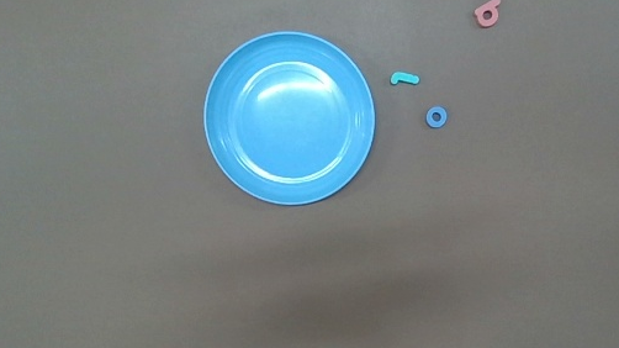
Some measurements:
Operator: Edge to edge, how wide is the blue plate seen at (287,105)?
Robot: Best guess: 19.6 cm.
